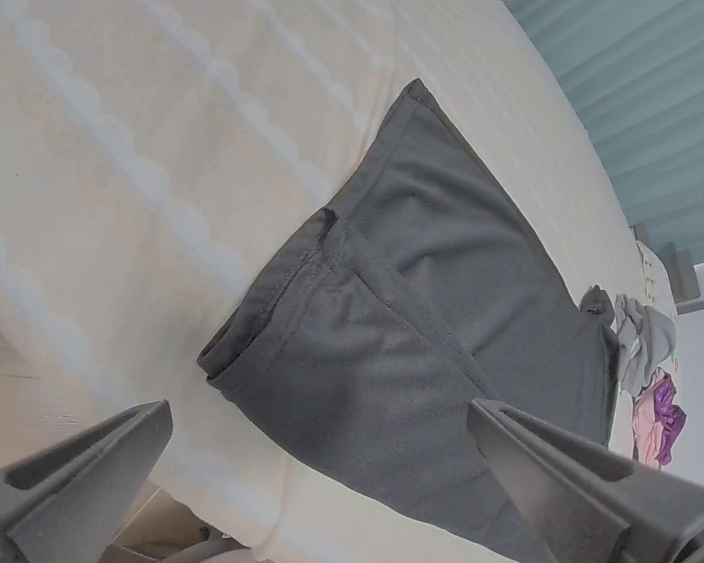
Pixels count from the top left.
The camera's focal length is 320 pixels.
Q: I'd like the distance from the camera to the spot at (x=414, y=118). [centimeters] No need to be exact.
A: 26 centimeters
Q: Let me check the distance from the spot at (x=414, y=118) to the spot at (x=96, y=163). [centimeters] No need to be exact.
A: 24 centimeters
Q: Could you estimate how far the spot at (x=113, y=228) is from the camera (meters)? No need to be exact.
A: 0.12 meters
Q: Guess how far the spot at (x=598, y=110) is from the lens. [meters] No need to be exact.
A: 1.18 meters
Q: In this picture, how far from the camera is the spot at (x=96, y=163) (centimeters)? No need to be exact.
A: 12 centimeters
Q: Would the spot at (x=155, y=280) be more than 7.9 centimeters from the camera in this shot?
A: yes
